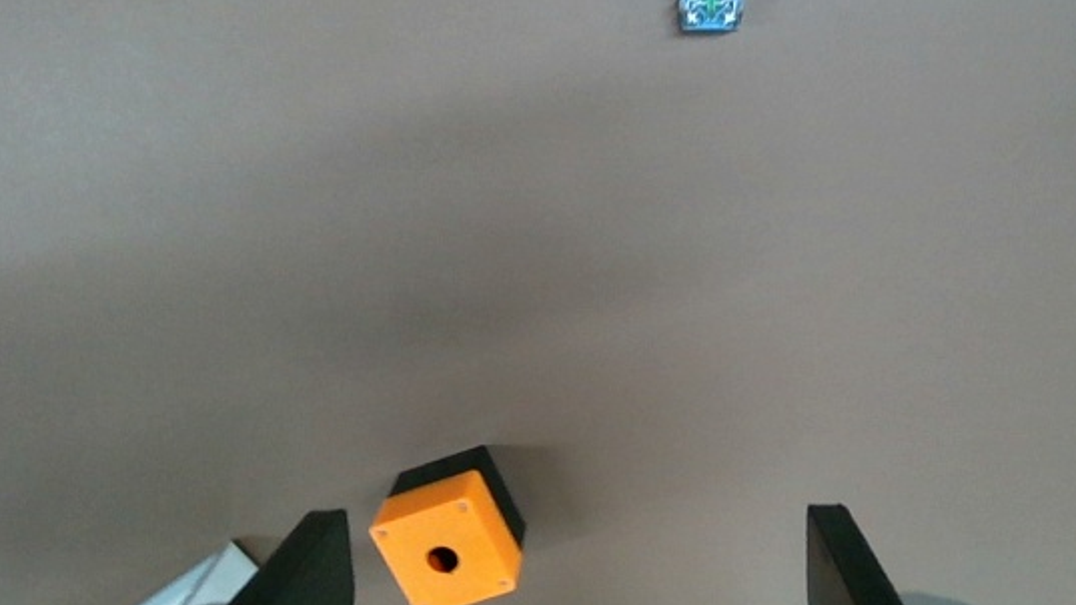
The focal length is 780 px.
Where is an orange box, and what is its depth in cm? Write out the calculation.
Pixel: (449, 525)
Opposite edges: (425, 464), (472, 601)
Size in pixels = √((472 - 425)² + (601 - 464)²) = 145 px
Actual size ≈ 9.6 cm
Distance from the camera = focal length × actual size / size in pixels = 780 × 9.6 / 145 = 51.6 cm
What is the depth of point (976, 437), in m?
0.544
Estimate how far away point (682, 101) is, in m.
0.478
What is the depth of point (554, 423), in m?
0.545
